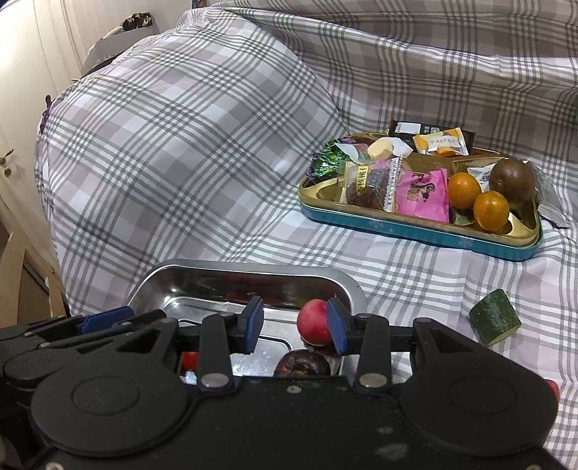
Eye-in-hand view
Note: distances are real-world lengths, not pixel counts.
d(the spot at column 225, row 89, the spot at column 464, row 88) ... 35.8 cm.
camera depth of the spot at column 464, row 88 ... 30.2 cm.
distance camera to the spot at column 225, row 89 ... 33.5 cm.
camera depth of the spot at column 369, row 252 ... 27.3 cm.
